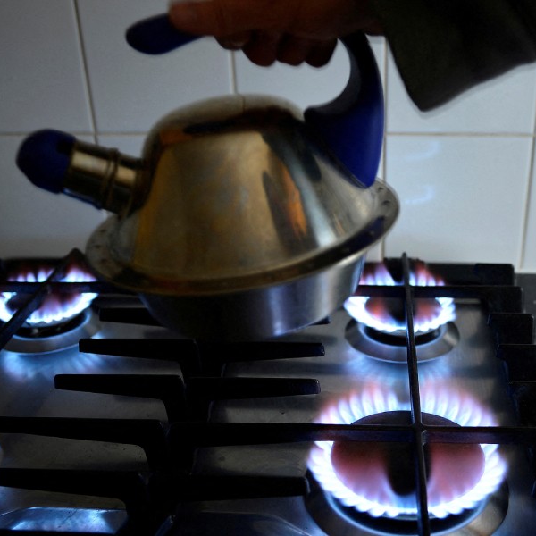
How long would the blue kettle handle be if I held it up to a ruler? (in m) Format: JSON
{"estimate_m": 0.187}
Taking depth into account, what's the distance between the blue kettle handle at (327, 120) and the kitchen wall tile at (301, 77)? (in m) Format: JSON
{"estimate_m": 0.318}
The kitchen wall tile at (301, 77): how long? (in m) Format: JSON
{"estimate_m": 0.144}
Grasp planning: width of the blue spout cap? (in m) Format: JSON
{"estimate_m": 0.039}
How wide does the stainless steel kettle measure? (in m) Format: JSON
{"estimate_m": 0.243}
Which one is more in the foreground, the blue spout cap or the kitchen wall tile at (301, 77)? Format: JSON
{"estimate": "blue spout cap"}
